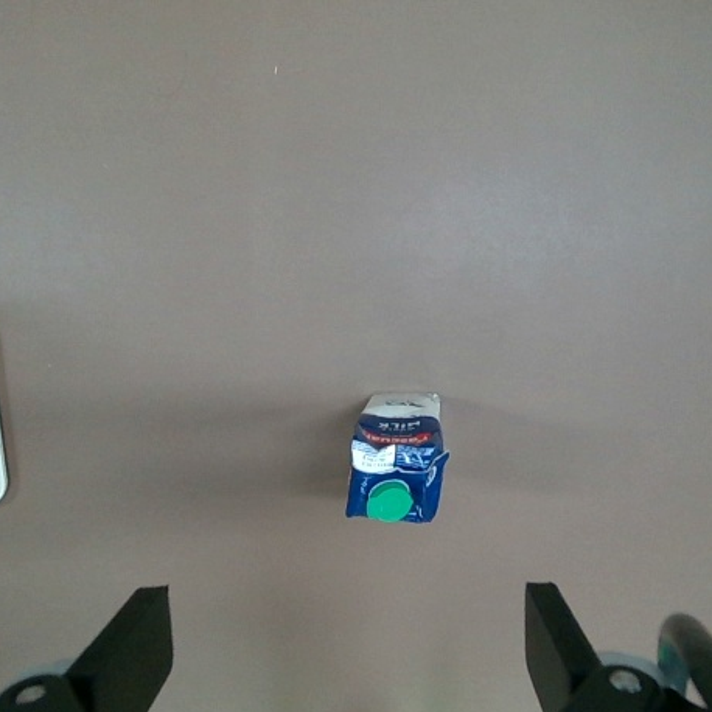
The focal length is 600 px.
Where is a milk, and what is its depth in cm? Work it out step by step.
Pixel: (398, 457)
Opposite edges: (349, 453), (447, 460)
Size in pixels = √((447 - 349)² + (460 - 453)²) = 98 px
Actual size ≈ 7.6 cm
Distance from the camera = focal length · actual size / size in pixels = 600 · 7.6 / 98 = 46.5 cm
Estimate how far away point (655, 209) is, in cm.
60.5
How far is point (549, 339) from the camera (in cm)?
62.8
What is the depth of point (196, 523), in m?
0.672
